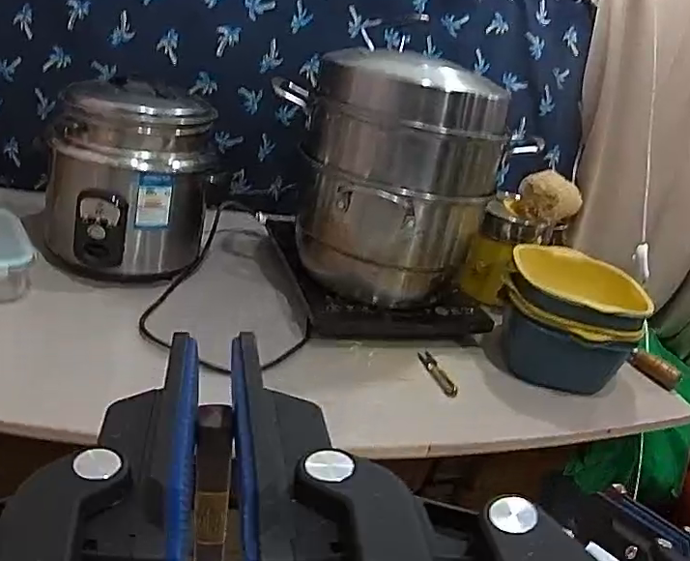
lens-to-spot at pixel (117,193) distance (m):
0.73
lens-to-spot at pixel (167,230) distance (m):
0.79
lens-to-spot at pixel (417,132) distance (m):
0.71
